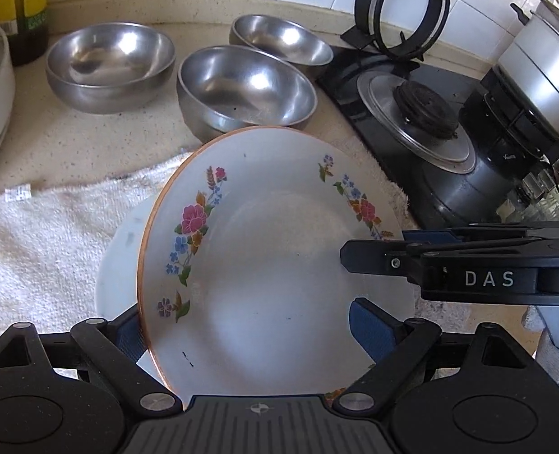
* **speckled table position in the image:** (79,140)
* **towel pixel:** (11,244)
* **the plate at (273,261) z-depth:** 16.3 cm
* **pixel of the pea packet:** Not in view
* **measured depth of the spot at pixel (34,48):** 25.2 cm
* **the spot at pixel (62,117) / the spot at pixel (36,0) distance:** 14.5 cm
